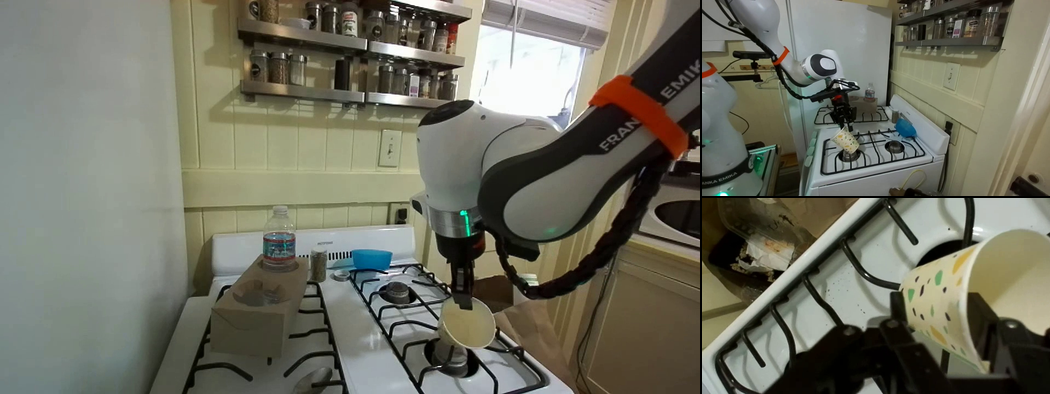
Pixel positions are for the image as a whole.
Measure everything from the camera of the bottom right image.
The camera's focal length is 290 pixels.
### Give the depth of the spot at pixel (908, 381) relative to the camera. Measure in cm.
The camera is 8.7 cm from the spot at pixel (908, 381).

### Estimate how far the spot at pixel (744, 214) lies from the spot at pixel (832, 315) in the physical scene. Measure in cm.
The distance is about 41.1 cm.

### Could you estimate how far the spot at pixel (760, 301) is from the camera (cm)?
About 36.7 cm.

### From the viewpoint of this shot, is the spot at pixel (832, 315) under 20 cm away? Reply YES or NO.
NO.

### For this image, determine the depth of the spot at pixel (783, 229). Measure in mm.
Roughly 562 mm from the viewpoint.

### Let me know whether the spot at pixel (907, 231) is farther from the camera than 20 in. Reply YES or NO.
NO.

